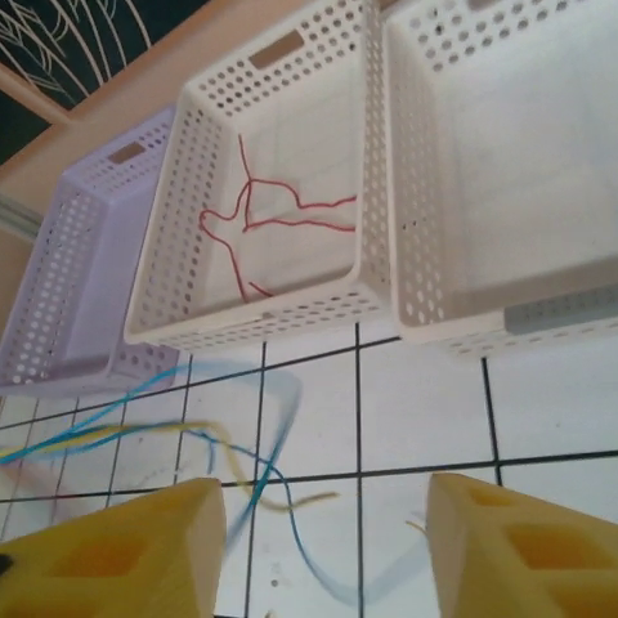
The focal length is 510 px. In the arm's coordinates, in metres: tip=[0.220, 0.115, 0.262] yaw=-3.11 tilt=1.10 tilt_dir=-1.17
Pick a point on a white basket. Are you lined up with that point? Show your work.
White basket: at (555, 129)
Going straight down, the gripper lands at: (593, 565)
Offset right in the picture ≈ 0.052 m, after correcting for the viewing angle (in raw pixels, the point is left of the landing spot)
Offset up in the picture ≈ 0.291 m
Picture right, in the arm's axes = (cos(yaw), sin(yaw)) = (cos(-3.11), sin(-3.11)) = (-1.000, -0.032)
Picture up, in the arm's axes = (-sin(yaw), cos(yaw)) = (0.032, -1.000)
Move = offset right × picture right + offset up × picture up = 0.052 × (-1.000, -0.032) + 0.291 × (0.032, -1.000) = (-0.043, -0.293) m
New position = tip + move = (0.220, 0.115) + (-0.043, -0.293) = (0.177, -0.178) m
Length of the move = √((-0.043)² + (-0.293)²) = 0.296 m
Lined up (within 0.02 m)? 0.296 ≥ 0.02, so no
